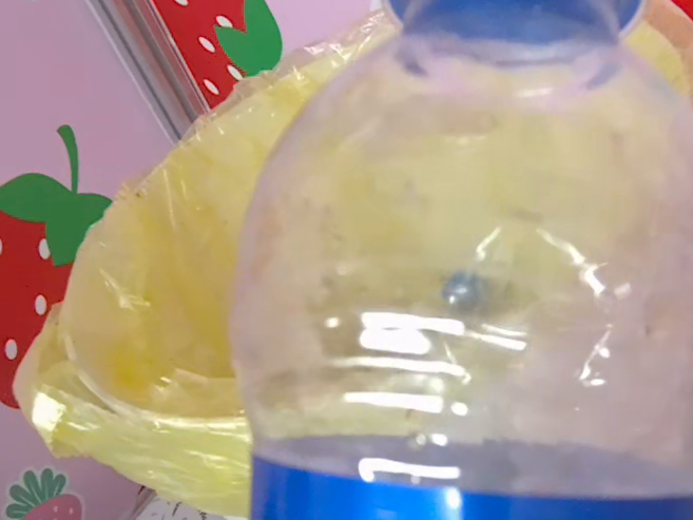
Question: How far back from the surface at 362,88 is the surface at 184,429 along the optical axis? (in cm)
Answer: It's 13.1 centimeters deeper.

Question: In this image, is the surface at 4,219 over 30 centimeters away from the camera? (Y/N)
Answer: Y

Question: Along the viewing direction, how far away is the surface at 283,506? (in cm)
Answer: The camera is 6.8 centimeters from the surface at 283,506.

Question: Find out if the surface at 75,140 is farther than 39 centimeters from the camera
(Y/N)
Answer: Y

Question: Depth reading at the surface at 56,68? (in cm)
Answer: Maybe 66.2 centimeters.

